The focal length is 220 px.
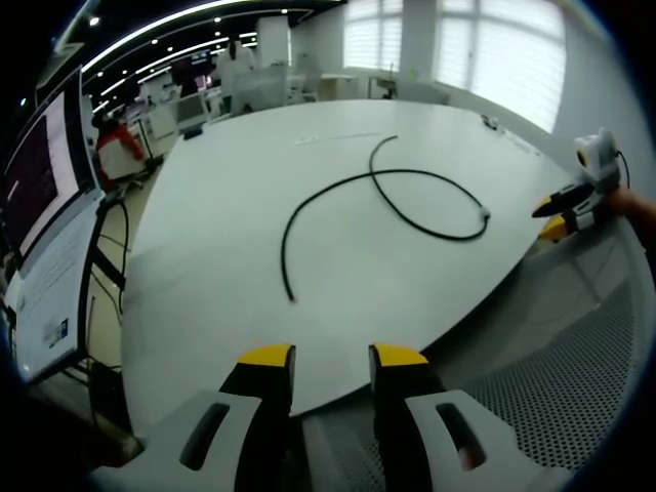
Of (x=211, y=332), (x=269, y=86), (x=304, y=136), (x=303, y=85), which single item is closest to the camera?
(x=211, y=332)

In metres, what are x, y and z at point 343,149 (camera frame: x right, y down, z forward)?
(0.034, -0.268, 0.542)

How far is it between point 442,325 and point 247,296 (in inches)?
9.71

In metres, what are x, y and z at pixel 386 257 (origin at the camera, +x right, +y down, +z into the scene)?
(0.079, 0.013, 0.300)

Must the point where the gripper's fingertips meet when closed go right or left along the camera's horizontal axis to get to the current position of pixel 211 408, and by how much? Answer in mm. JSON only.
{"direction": "left", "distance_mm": 45}

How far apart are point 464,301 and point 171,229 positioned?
1.696 ft

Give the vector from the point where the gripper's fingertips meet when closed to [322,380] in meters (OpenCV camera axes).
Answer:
(-0.013, 0.078, 0.078)

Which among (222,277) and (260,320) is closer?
(260,320)

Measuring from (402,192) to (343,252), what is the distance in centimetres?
20.1

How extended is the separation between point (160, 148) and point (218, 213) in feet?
14.935

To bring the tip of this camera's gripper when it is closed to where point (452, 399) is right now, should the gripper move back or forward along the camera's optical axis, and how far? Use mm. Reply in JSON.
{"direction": "back", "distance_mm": 63}

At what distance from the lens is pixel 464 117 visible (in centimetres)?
112.5

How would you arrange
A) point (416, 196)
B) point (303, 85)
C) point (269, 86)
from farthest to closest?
point (303, 85) → point (269, 86) → point (416, 196)

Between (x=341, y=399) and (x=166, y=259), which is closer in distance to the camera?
(x=341, y=399)

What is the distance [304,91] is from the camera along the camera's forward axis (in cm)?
241.9

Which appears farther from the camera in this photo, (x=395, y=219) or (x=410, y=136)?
(x=410, y=136)

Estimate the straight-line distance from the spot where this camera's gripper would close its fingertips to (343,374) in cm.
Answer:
11.0

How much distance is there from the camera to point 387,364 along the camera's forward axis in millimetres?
87

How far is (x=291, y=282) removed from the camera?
273 millimetres

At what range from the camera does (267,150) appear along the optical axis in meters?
0.551

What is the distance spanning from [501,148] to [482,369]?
1.091 m

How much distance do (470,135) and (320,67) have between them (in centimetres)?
410.5

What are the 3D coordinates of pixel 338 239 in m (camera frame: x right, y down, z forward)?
(0.011, -0.013, 0.323)

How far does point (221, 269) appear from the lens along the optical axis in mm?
285

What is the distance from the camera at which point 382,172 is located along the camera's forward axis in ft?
1.507

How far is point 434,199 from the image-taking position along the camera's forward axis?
1.306 ft

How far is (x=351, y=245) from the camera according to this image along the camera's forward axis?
1.035 feet
